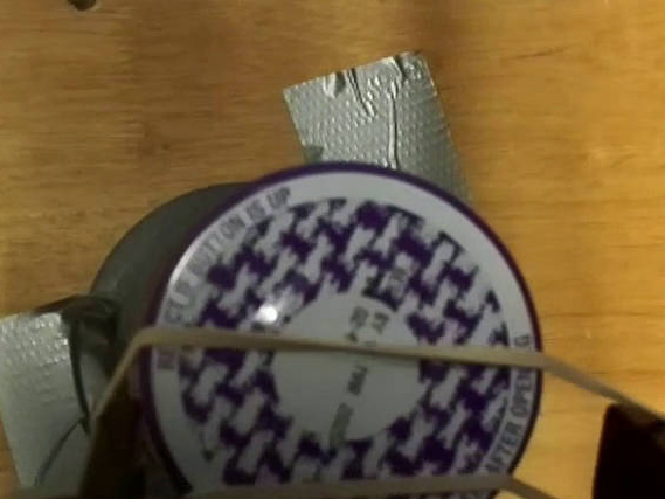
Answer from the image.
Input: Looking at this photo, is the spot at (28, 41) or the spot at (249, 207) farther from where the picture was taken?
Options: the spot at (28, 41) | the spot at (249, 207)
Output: the spot at (28, 41)
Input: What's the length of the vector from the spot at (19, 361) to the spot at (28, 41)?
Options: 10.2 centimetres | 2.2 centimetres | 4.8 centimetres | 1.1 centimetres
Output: 10.2 centimetres
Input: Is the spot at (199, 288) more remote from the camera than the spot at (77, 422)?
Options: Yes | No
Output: No
